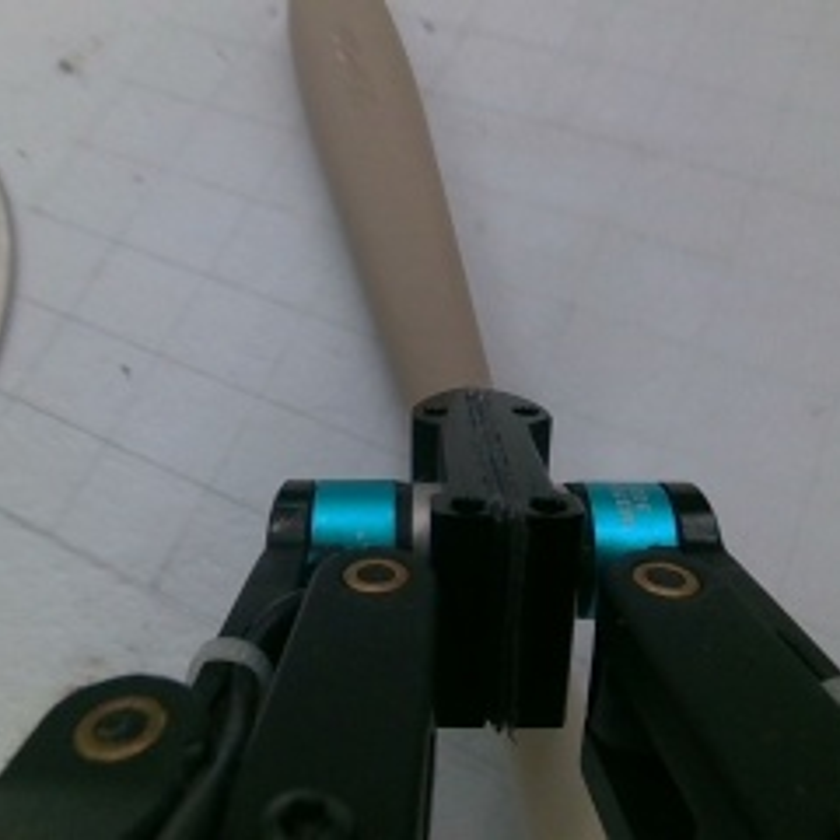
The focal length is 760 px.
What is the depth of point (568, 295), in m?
0.144
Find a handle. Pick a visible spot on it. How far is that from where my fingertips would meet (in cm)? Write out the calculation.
Where the fingertips would meet: pixel (464, 470), depth: about 11.4 cm
Handle: pixel (355, 78), depth: about 16.0 cm
Ahead = object depth - fingertip depth = 16.0 - 11.4 = 4.6 cm
Right of the fingertips: about -1.9 cm
Down from the fingertips: about -8.0 cm
Straight-line distance = sqrt(ahead^2 + right^2 + down^2) = sqrt(4.6^2 + (-1.9)^2 + (-8.0)^2) = 9.4 cm
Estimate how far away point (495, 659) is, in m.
0.074
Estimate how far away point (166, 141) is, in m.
0.171
